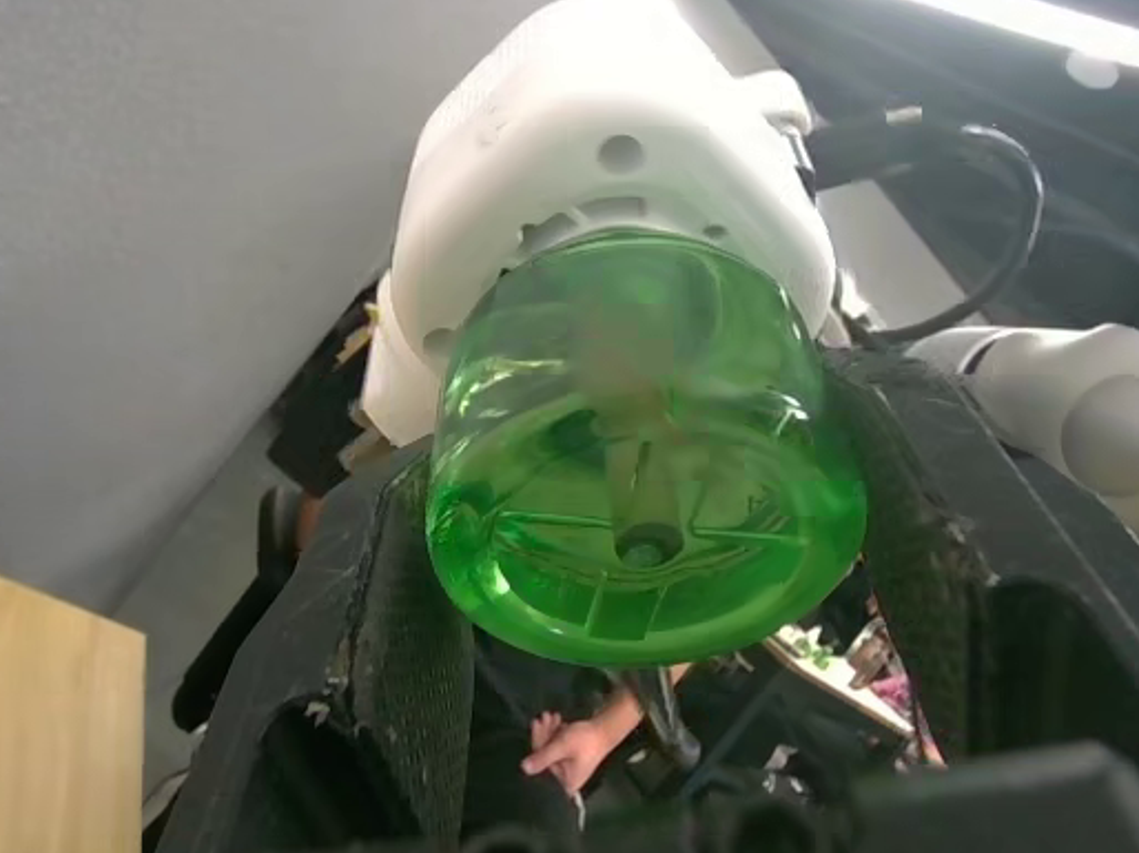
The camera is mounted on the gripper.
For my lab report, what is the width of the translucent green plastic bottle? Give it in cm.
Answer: 4.2
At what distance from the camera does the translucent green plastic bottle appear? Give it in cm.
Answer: 8.9
